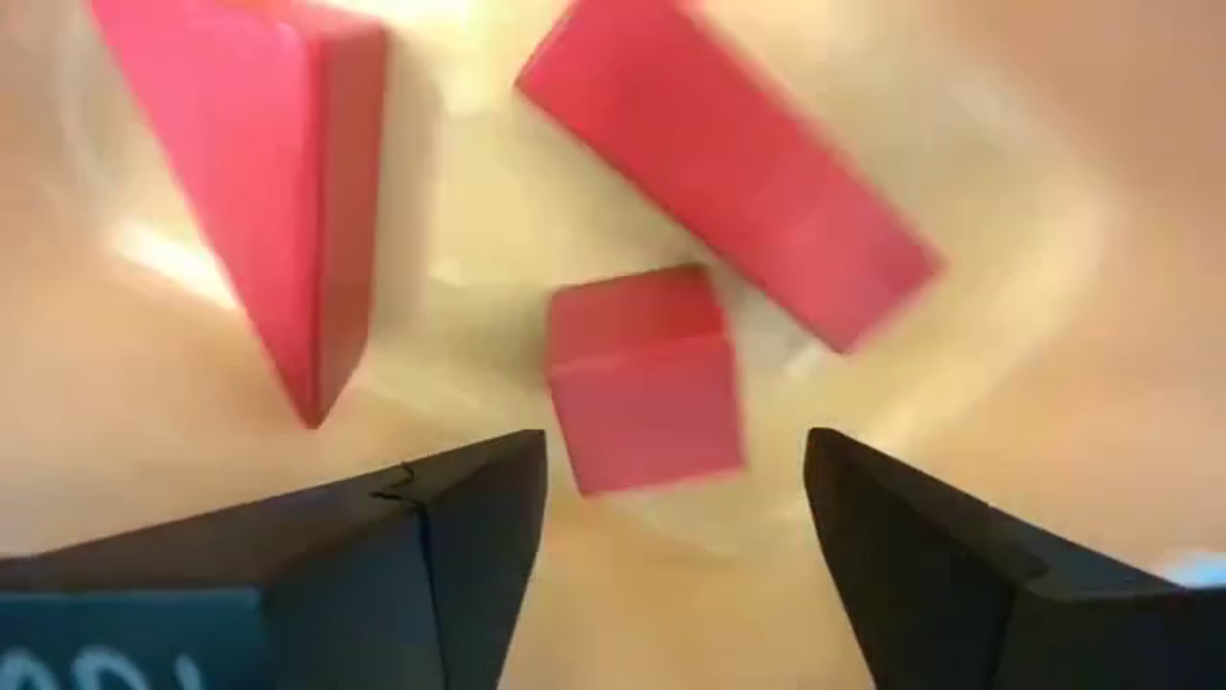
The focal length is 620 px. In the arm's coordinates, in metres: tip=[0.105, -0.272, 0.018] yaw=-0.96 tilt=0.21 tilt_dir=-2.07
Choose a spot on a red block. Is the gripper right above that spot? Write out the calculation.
Red block: pixel (640, 347)
Where the gripper would land: (676, 457)
Offset right in the picture ≈ -0.007 m
Offset up in the picture ≈ 0.022 m
Picture right, in the arm's axes = (cos(yaw), sin(yaw)) = (cos(-0.96), sin(-0.96)) = (0.574, -0.819)
Picture up, in the arm's axes = (-sin(yaw), cos(yaw)) = (0.819, 0.574)
Move = offset right × picture right + offset up × picture up = -0.007 × (0.574, -0.819) + 0.022 × (0.819, 0.574) = (0.014, 0.018) m
Goal = tip + move = (0.105, -0.272) + (0.014, 0.018) = (0.119, -0.254) m
Length of the move = √(0.014² + 0.018²) = 0.023 m
Lined up (within 0.02 m)? 0.023 ≥ 0.02, so no
